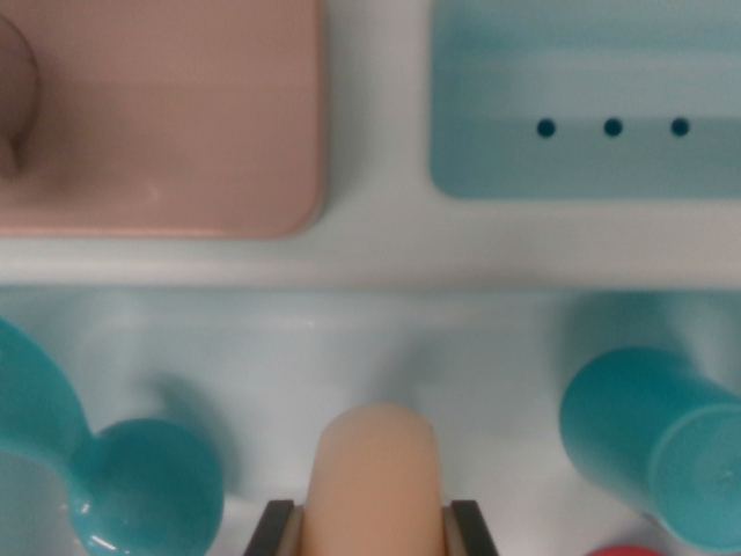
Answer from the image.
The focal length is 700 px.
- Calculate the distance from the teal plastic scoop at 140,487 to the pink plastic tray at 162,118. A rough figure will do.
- 93 millimetres.
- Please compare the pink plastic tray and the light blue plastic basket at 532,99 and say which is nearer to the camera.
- The pink plastic tray.
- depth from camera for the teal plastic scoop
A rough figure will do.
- 169 millimetres.
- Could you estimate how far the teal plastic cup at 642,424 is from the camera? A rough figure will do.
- 153 millimetres.
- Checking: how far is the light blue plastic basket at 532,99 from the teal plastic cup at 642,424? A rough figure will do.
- 80 millimetres.
